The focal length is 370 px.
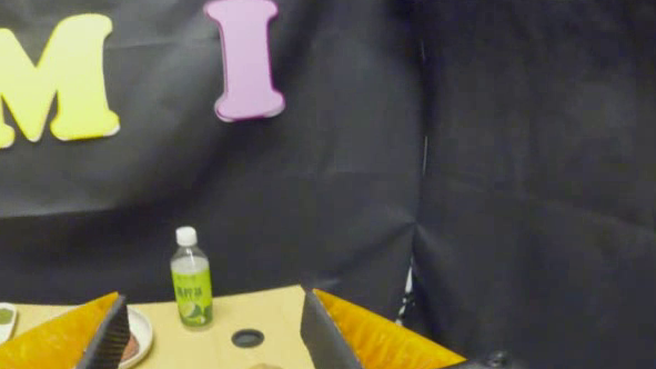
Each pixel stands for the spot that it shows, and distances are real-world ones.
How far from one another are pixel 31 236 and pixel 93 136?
11.68 inches

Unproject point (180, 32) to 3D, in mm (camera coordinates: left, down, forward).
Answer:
(299, -374, 654)

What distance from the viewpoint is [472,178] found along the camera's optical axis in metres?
0.819

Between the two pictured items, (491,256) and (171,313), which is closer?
(171,313)

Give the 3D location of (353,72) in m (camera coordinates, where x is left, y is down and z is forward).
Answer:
(-0.076, -0.306, 0.847)

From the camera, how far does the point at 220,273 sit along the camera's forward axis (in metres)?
0.805

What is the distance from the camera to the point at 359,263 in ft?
3.125

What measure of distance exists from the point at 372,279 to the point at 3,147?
1002 millimetres

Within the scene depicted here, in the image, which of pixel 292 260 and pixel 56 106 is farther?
pixel 292 260

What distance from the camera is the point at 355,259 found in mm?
946

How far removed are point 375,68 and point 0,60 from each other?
89.5cm

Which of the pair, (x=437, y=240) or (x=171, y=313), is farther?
(x=437, y=240)

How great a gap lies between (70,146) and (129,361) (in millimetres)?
506

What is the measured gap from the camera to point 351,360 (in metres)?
0.098

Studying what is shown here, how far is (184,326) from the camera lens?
535mm

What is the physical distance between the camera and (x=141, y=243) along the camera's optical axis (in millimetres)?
701

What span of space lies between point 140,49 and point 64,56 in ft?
0.556

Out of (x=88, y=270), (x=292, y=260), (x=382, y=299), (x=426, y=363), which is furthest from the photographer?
(x=382, y=299)

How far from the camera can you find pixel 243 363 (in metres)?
0.477

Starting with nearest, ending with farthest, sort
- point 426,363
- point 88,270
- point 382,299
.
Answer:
point 426,363
point 88,270
point 382,299

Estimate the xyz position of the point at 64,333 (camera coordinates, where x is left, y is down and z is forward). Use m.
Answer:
(0.081, 0.060, 0.084)

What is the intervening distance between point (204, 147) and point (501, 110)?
672mm

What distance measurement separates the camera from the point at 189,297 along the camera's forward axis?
0.514 metres
